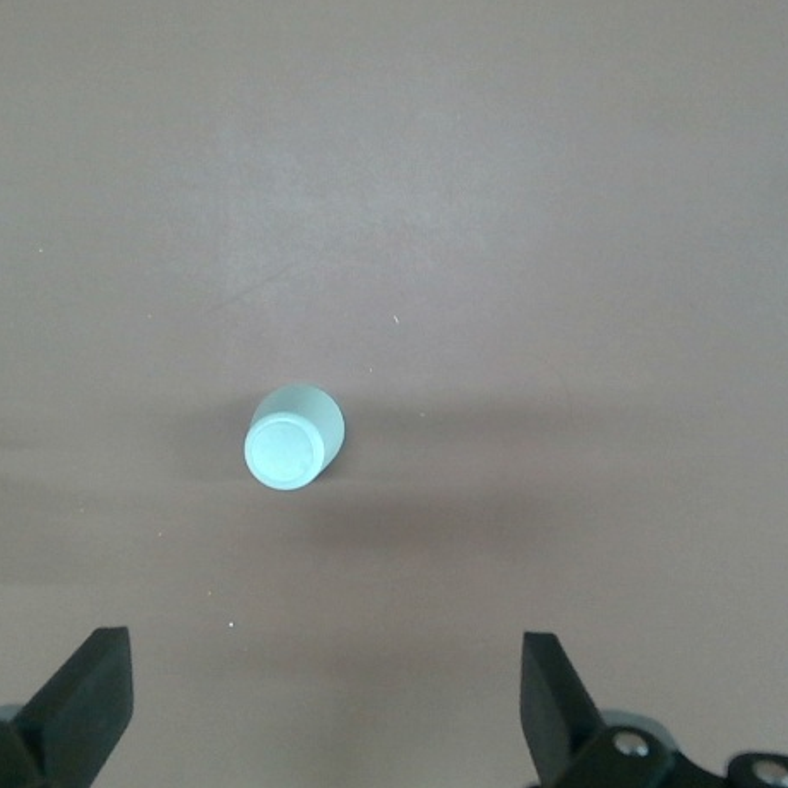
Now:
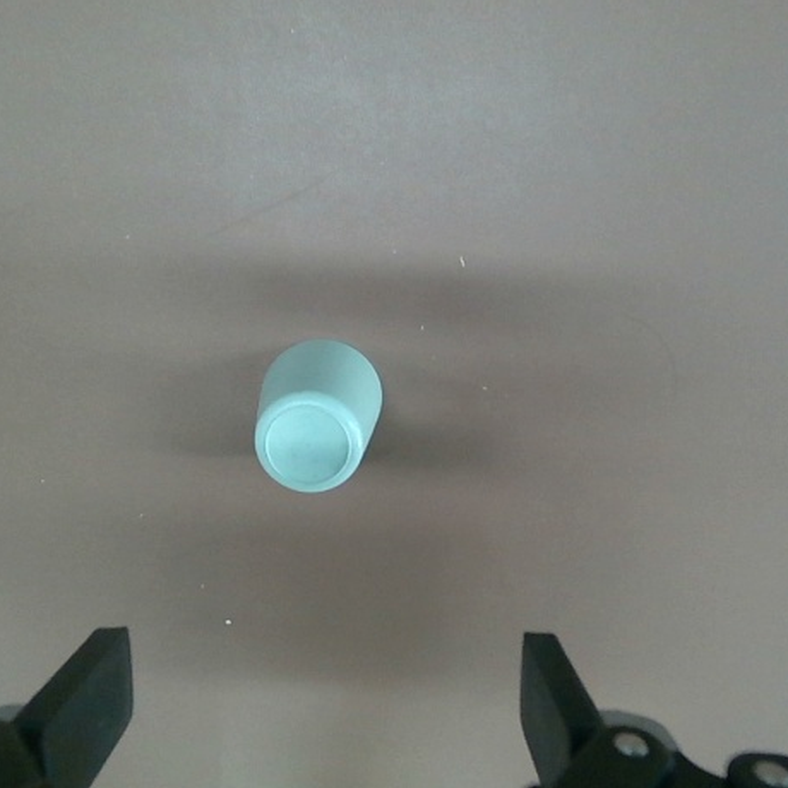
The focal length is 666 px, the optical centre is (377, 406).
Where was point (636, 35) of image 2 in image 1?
[503, 155]
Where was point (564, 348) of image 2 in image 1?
[480, 380]
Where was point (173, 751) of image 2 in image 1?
[187, 750]
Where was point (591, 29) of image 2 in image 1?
[471, 154]
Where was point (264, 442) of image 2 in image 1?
[251, 451]
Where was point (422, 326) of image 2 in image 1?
[370, 369]
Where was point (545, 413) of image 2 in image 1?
[471, 432]
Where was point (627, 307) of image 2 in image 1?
[524, 345]
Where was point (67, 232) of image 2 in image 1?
[105, 315]
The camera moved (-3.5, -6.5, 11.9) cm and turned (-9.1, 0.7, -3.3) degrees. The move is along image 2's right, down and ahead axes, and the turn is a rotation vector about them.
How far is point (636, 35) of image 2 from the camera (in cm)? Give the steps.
Same point in image 1: (503, 155)
Lens distortion: small
Corrected for the turn = (503, 155) rotated by (9.1, -0.7, 3.3) degrees = (522, 35)
Shift in x = 522 - 636 = -114 px
Pixels from centre = 522 - 377 = 145 px
Depth = (focal length * move right - pixels from centre * move ahead) / shift = (666 * (-3.5) - 145 * 11.9) / (-114) = (-2331 - 1725.5) / (-114) = -4056.5 / (-114) = 35.6 cm
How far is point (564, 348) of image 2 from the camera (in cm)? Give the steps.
Same point in image 1: (480, 380)
Lens distortion: small
Corrected for the turn = (480, 380) rotated by (9.1, -0.7, 3.3) degrees = (478, 279)
Shift in x = 478 - 564 = -86 px
Pixels from centre = 478 - 377 = 101 px
Depth = (focal length * move right - pixels from centre * move ahead) / shift = (666 * (-3.5) - 101 * 11.9) / (-86) = (-2331 - 1201.9) / (-86) = -3532.9 / (-86) = 41.1 cm
